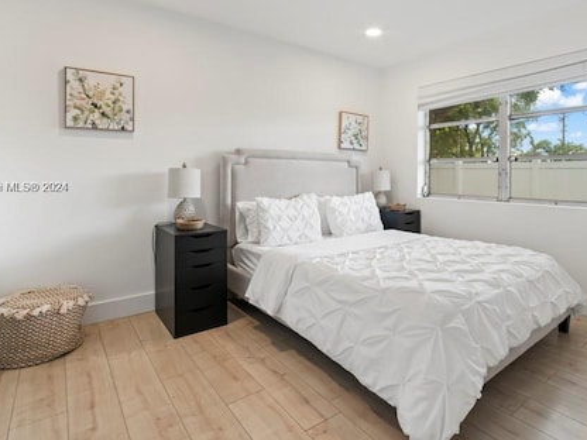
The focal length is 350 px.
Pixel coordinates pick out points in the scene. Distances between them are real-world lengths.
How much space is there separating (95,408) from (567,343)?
2.94 m

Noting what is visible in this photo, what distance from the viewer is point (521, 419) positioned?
1.67 meters

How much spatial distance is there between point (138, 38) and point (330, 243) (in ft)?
7.74

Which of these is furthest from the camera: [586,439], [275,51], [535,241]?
[275,51]

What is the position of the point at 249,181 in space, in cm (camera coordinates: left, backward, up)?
(40, -350, 40)

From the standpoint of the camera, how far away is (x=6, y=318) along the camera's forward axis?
2412 mm

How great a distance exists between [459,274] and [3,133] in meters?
3.19

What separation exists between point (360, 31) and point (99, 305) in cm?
335

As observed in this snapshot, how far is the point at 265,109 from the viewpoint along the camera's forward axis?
3688mm

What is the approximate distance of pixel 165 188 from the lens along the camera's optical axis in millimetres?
3278

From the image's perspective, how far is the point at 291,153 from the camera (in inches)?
147

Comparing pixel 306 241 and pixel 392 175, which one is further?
pixel 392 175

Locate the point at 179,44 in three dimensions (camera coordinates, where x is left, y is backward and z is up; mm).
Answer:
(981, -3193, 1581)

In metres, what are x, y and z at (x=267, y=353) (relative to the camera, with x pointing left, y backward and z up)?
(0.14, -2.49, -0.87)

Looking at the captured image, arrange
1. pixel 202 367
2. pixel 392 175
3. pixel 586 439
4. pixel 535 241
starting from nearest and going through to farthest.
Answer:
pixel 586 439 < pixel 202 367 < pixel 535 241 < pixel 392 175

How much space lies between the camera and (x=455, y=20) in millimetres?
2920

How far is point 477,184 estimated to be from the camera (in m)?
3.57

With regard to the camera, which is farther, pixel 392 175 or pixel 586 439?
pixel 392 175

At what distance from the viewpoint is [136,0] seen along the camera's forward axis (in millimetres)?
2999

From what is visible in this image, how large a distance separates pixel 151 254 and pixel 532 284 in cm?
292

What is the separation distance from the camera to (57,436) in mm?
1858

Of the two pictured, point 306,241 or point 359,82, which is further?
point 359,82

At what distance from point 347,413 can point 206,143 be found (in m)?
2.55
